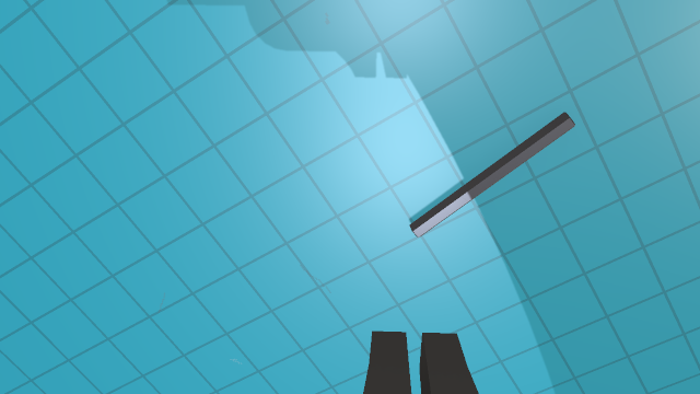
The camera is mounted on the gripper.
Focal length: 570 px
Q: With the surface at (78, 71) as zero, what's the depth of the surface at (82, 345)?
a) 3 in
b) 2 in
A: b
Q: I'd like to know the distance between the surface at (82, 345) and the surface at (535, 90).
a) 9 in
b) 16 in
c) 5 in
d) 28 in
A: a
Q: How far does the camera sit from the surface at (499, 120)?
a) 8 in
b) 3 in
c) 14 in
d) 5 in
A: a
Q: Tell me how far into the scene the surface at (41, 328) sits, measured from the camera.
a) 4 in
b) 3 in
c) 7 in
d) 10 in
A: d
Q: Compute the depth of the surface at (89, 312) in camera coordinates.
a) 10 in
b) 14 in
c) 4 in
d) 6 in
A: a
